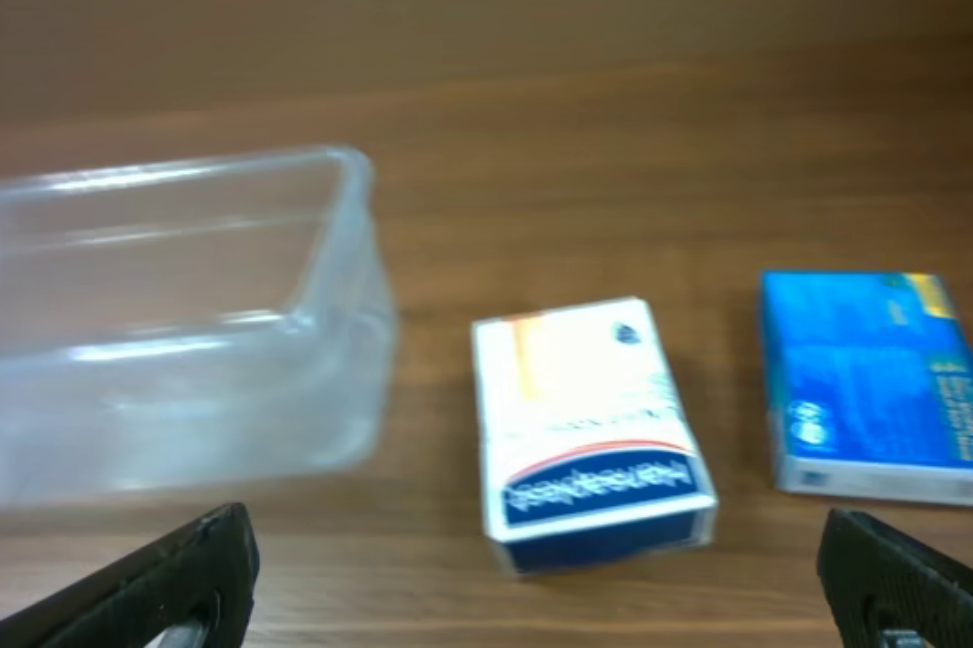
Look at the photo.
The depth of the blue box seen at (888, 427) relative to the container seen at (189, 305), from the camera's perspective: closer.
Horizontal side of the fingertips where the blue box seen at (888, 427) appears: right
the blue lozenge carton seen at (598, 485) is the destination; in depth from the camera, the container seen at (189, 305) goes closer
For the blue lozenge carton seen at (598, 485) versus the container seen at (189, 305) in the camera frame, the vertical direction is down.
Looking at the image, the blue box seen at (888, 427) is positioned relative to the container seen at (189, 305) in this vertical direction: down.
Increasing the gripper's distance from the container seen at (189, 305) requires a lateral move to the right.
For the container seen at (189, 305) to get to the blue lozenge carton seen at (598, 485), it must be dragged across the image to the right.
